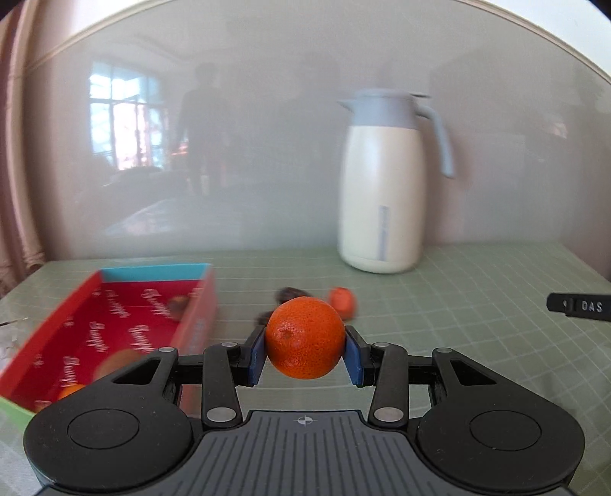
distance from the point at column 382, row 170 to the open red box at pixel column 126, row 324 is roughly 0.374 m
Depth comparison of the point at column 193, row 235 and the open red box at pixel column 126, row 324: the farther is the point at column 193, row 235.
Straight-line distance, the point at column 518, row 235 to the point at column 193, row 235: 0.690 m.
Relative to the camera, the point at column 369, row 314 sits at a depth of 0.314 m.
